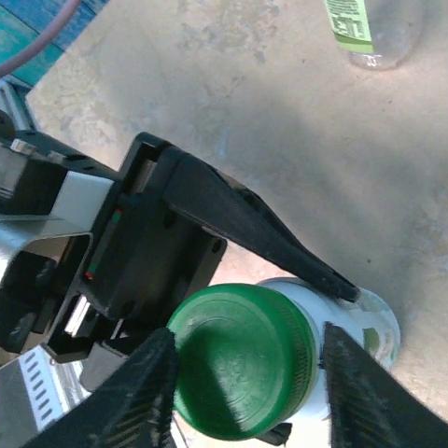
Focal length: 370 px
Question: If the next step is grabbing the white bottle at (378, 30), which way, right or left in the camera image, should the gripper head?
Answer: right

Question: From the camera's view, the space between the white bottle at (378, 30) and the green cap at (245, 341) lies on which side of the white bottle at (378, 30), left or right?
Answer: left

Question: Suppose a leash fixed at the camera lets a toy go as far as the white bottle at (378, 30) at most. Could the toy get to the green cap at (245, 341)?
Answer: yes

